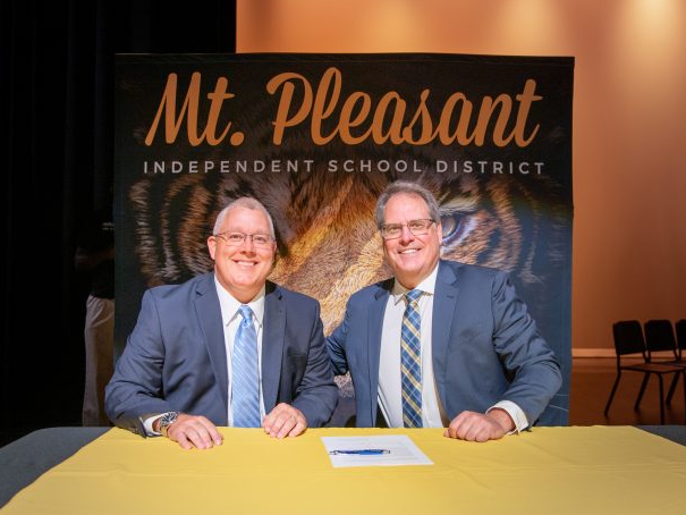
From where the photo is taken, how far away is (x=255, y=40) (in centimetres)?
789

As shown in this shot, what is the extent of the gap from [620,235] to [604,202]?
469mm

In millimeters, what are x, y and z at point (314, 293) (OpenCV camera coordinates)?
(-115, 144, 2608)

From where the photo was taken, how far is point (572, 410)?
582cm

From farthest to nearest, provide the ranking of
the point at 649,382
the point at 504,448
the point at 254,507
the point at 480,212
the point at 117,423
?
the point at 649,382 > the point at 480,212 > the point at 117,423 > the point at 504,448 > the point at 254,507

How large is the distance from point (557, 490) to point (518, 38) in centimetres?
774

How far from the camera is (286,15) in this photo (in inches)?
313

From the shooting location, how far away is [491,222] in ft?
8.55

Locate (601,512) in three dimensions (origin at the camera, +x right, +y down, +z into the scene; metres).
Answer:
(0.49, 0.49, 1.25)

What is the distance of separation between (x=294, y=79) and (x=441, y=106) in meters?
0.60

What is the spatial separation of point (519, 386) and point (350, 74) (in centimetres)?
135

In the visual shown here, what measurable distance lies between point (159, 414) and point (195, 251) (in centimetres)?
79

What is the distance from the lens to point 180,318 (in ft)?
8.00

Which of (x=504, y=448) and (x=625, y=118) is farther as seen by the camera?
(x=625, y=118)

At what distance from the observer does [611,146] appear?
27.2ft

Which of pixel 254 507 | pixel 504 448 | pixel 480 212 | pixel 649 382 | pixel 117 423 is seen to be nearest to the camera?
pixel 254 507

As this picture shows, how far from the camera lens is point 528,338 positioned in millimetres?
2495

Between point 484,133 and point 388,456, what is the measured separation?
4.88 ft

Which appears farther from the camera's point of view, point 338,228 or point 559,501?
point 338,228

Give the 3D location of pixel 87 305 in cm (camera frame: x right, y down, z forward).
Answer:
(-170, 32, 429)

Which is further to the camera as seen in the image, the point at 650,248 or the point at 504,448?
the point at 650,248

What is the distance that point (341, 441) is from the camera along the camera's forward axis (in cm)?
175

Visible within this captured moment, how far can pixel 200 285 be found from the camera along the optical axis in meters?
2.50
